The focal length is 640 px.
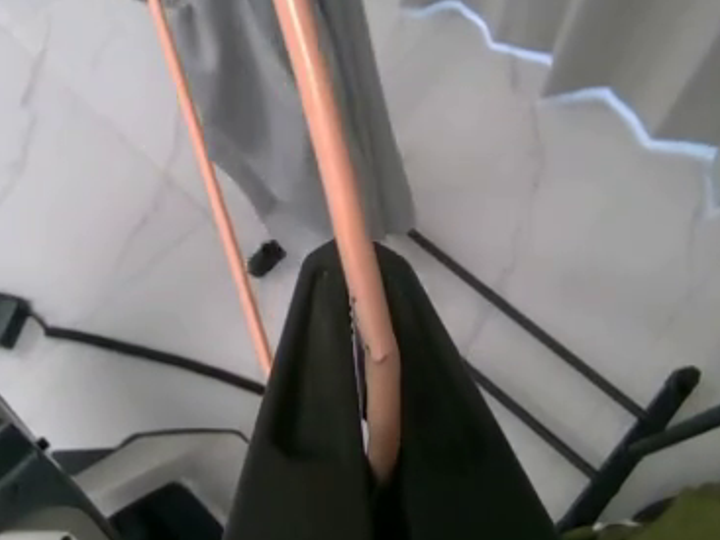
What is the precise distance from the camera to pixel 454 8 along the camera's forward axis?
1584mm

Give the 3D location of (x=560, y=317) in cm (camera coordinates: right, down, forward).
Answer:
(37.7, 9.0, 124.1)

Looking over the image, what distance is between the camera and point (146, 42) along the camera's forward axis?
1.532 m

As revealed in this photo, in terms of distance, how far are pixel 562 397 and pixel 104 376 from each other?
843 millimetres

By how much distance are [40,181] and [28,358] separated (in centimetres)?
41.1

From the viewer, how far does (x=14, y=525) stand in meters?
0.390

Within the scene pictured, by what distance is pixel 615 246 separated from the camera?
1.311 metres

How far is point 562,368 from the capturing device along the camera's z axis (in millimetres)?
1191

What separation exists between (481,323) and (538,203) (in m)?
0.302

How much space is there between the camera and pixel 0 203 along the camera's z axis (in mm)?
1307

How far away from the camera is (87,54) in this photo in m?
1.510

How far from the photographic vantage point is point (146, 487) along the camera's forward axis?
0.832m

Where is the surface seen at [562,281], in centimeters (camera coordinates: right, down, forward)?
(39.0, 2.4, 127.3)

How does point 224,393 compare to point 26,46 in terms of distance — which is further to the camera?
point 26,46

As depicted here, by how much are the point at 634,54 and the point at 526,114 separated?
0.236 metres

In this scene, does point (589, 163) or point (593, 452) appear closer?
point (593, 452)

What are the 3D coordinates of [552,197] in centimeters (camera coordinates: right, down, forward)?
(39.5, -15.0, 135.7)

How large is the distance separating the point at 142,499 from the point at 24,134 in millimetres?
966

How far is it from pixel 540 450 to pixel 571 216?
0.487 m

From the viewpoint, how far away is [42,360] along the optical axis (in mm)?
1163

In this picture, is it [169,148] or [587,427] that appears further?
[169,148]
